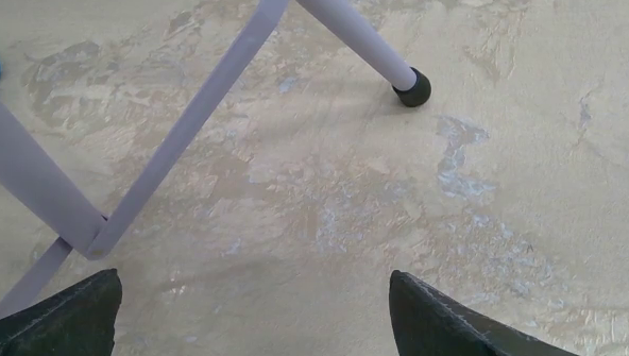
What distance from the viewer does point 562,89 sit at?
0.310 meters

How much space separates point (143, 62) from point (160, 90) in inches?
1.17

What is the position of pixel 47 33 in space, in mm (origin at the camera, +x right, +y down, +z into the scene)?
(-192, -104, 319)

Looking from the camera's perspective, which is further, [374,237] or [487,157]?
[487,157]

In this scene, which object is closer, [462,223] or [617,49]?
[462,223]

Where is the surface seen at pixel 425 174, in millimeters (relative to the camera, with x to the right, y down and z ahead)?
(63, -1, 271)

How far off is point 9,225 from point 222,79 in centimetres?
16.5

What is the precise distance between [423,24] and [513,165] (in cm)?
12.3

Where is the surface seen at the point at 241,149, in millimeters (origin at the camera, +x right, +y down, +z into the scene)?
(-44, -17, 274)

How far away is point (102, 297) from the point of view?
0.126 m

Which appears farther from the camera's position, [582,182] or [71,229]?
[582,182]

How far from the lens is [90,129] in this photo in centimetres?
27.7

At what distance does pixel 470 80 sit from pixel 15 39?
0.317 metres

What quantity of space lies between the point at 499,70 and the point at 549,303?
0.516ft

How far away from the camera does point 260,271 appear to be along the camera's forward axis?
0.234 metres

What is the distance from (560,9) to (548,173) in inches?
5.82

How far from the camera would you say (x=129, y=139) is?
274 millimetres

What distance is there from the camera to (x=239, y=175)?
0.264m

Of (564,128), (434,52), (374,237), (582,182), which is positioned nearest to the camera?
(374,237)

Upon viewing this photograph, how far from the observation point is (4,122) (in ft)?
0.481

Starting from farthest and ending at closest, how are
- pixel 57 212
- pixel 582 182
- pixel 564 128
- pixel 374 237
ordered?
pixel 564 128 > pixel 582 182 > pixel 374 237 > pixel 57 212

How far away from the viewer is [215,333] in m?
0.216

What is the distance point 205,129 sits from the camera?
28.1 cm
